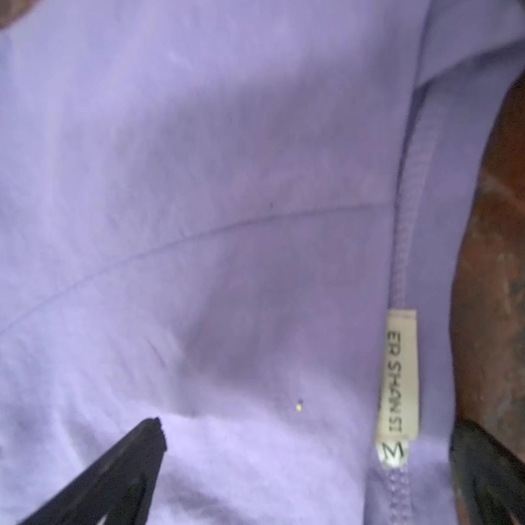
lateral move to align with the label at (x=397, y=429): Right: 0.03 m.
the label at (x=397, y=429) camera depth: 0.09 m.
